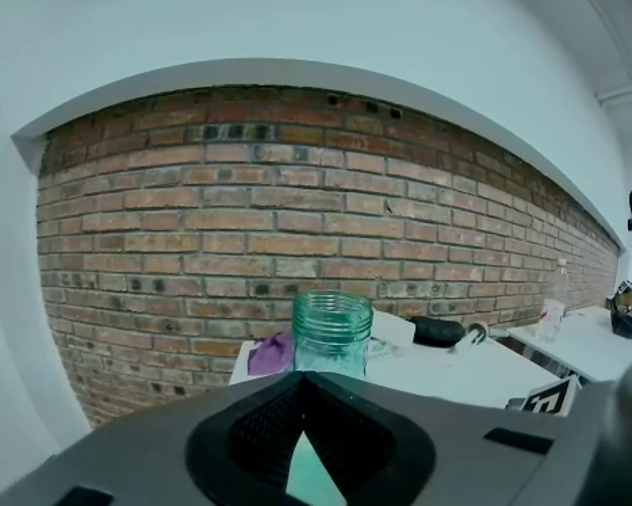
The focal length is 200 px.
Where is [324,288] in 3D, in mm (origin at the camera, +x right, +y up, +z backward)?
(22, -95, -535)

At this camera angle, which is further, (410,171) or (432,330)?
(410,171)

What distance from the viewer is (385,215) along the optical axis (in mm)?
556

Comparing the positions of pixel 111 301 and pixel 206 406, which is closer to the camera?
pixel 206 406

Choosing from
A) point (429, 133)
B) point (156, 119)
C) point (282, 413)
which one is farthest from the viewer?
point (429, 133)

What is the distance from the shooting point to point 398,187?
0.558 m

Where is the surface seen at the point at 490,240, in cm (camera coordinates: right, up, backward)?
(64.0, 6.1, -63.6)

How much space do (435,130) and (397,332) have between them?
62.5 centimetres

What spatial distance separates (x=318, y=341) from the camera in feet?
0.445

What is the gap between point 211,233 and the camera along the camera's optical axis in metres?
0.481

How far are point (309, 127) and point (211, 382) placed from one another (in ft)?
2.546

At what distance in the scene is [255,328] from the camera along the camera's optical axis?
20.07 inches

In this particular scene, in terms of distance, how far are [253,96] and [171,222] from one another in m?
0.400

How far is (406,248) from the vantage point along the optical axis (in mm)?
571

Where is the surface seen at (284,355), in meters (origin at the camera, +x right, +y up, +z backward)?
(-0.069, -0.229, -0.421)

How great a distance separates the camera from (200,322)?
0.486m

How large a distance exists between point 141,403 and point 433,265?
1.102m

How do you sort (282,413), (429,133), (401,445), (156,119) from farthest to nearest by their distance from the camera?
(429,133) > (156,119) > (282,413) > (401,445)

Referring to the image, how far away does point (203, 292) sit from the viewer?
1.583 ft

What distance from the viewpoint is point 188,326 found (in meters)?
0.480

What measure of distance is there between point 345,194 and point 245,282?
346 mm

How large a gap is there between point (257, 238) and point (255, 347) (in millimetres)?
277

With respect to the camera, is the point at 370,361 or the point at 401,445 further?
the point at 370,361
